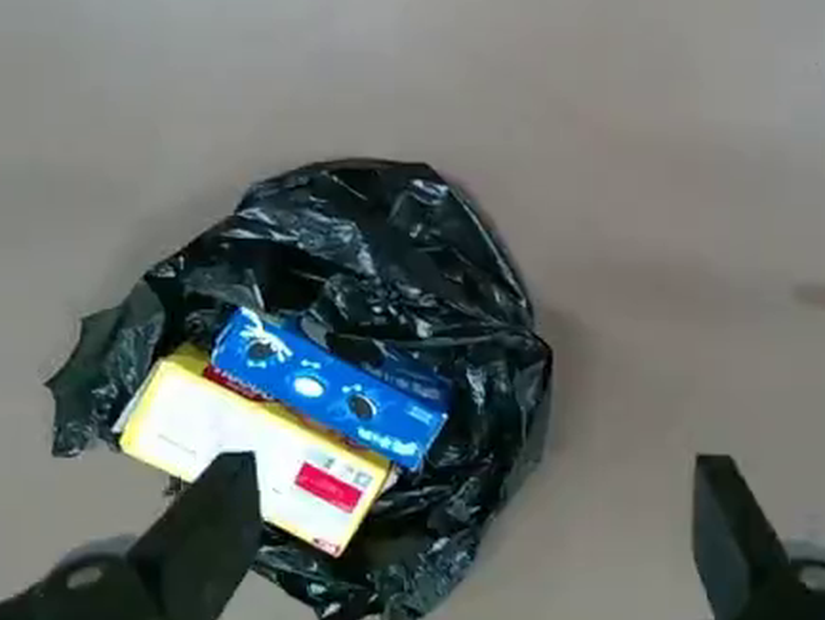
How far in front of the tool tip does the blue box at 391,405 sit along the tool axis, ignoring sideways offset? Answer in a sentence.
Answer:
The approach-axis offset between the TCP and the blue box at 391,405 is 38.8 centimeters.
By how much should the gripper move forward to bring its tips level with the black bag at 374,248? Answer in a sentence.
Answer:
Ignoring sideways offset, the black bag at 374,248 is ahead of the fingertips along the gripper's axis by 33.7 centimeters.
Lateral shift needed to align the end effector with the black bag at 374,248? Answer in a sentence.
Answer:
Laterally, the black bag at 374,248 lies away from the gripper tips by 9.4 centimeters to the left.
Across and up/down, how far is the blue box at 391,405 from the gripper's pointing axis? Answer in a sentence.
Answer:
Aligning the claw with the blue box at 391,405 in gripper coordinates takes 9.5 centimeters to the left and 13.5 centimeters down.
